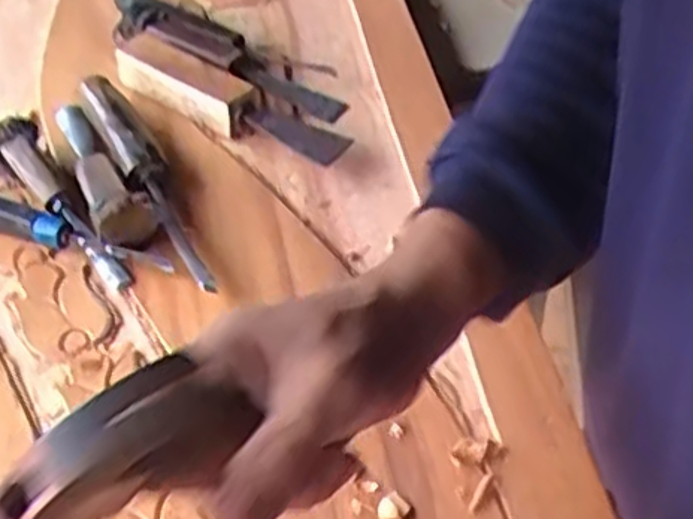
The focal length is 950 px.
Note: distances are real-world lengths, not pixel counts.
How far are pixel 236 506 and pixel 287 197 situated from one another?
1.160 ft

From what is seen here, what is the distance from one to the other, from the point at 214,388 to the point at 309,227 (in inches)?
12.37

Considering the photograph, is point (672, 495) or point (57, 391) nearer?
point (672, 495)

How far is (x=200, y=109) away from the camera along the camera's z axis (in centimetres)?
72.0

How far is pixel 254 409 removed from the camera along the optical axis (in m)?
0.356

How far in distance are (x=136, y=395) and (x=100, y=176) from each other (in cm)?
36.5

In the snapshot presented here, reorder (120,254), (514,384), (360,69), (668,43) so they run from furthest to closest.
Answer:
(360,69), (120,254), (514,384), (668,43)

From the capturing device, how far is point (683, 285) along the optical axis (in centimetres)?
34.8

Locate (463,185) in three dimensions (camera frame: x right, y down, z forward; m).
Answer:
(0.053, -0.033, 0.432)

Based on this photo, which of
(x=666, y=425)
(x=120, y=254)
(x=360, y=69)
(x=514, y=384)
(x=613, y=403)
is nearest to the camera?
(x=666, y=425)

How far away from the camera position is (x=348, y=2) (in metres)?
0.829

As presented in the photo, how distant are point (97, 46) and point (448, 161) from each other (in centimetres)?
50.8

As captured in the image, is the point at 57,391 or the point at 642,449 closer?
the point at 642,449

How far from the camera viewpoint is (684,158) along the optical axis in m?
0.331

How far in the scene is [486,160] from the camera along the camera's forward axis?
17.02 inches

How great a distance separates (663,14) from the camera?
337 mm

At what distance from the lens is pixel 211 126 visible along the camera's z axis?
0.723m

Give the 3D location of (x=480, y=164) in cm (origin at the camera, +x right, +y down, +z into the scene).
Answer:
(6.1, -4.3, 43.3)

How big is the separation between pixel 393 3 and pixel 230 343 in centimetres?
52.9

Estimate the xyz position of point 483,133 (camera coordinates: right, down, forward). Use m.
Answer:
(0.064, -0.059, 0.444)

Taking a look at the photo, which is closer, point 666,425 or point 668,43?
point 668,43

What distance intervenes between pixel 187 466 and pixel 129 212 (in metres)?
0.312

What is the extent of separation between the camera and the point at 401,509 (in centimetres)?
48.7
